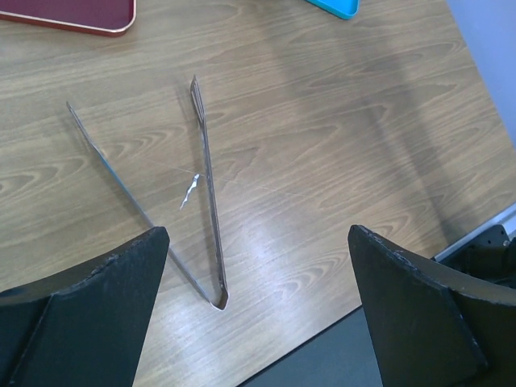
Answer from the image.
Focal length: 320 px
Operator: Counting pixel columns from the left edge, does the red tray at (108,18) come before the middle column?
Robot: yes
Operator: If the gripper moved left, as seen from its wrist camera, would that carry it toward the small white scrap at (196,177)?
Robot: yes
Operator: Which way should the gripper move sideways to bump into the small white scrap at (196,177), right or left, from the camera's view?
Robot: left
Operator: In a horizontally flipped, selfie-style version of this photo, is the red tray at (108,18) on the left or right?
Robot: right
